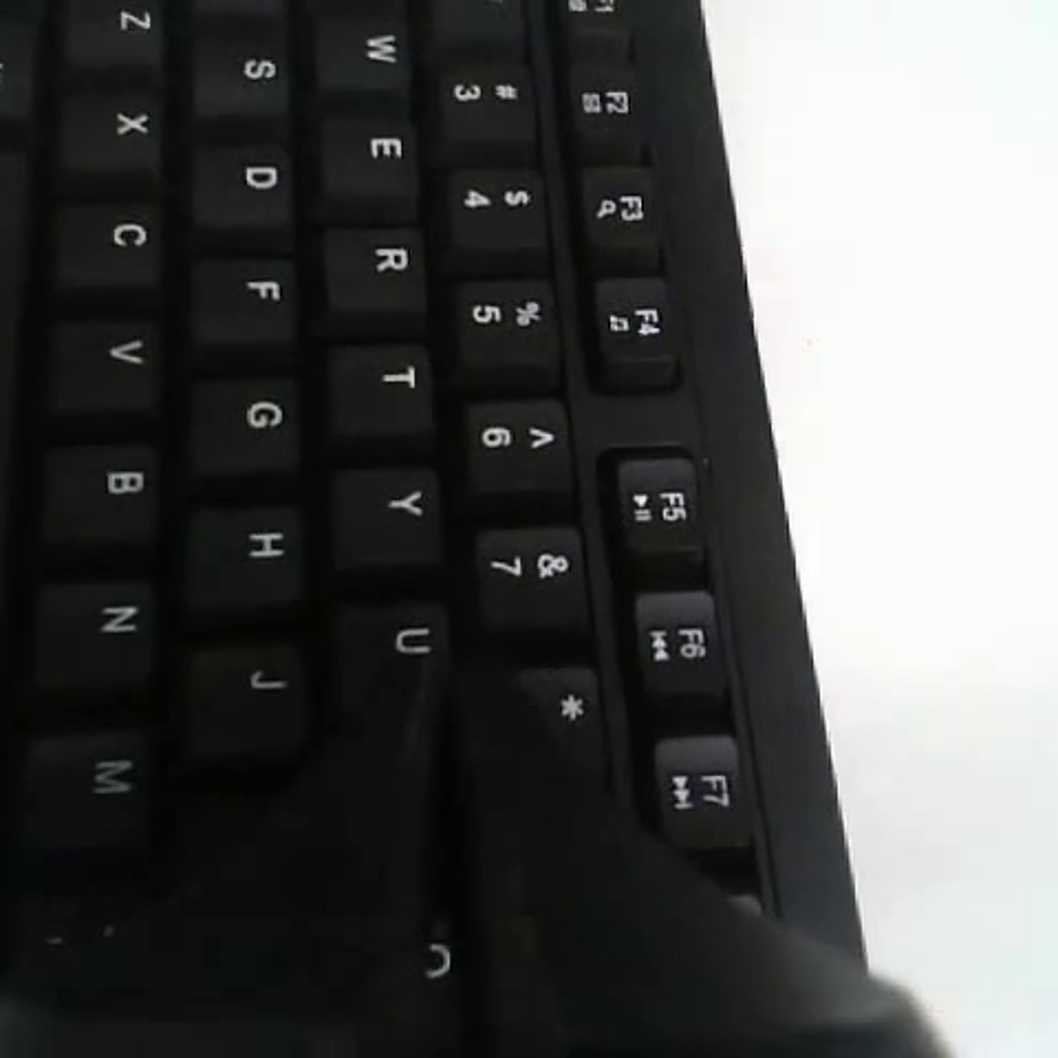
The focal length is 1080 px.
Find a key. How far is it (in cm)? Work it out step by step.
Position in the image: (532, 585)
Edges: (479, 581), (585, 581)
Span in the image = 585 - 479 = 106 px
Actual span ≈ 1.4 cm
Distance = focal length · actual span / span in the image = 1080 · 1.4 / 106 = 14.3 cm
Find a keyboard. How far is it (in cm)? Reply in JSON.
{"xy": [247, 358], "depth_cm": 15.3}
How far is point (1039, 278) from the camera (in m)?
0.195
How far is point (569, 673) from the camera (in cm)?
14.0
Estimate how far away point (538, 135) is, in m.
0.170
